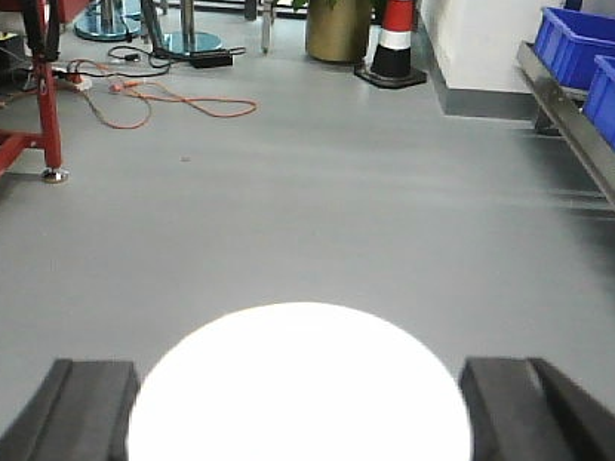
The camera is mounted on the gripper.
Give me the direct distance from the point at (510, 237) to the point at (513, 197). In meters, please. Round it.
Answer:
0.2
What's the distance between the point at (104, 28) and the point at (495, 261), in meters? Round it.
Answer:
2.1
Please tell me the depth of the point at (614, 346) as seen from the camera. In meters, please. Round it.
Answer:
1.8
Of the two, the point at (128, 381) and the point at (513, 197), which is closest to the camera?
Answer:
point at (128, 381)
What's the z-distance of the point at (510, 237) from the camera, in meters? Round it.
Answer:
2.1
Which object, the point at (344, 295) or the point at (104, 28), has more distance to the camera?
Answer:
point at (104, 28)
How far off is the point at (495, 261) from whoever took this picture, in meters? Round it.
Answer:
2.0
